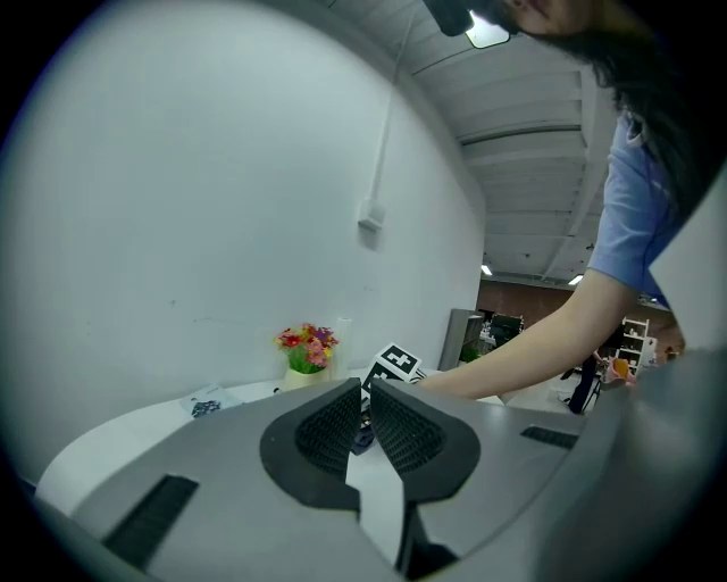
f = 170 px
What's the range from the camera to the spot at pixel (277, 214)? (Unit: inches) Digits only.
15.7
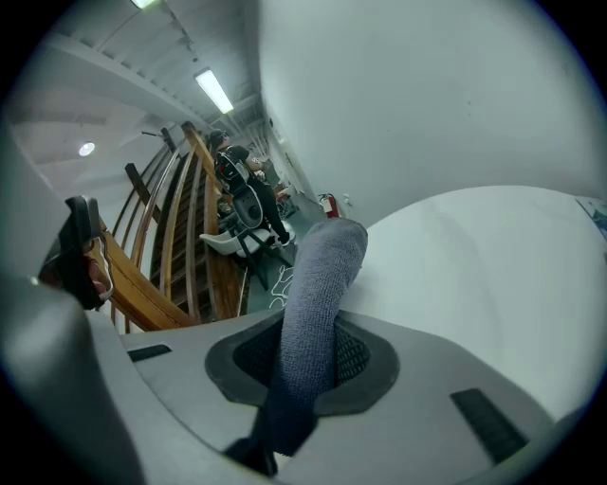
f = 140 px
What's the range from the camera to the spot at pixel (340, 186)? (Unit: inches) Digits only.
47.4
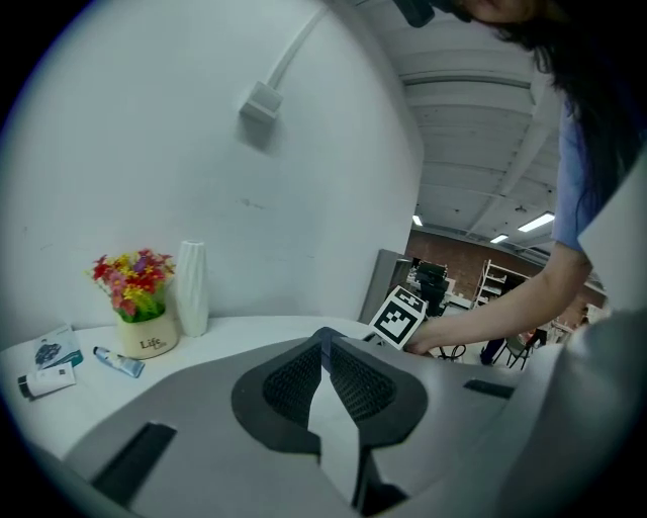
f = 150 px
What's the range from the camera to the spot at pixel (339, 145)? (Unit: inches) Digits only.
20.5
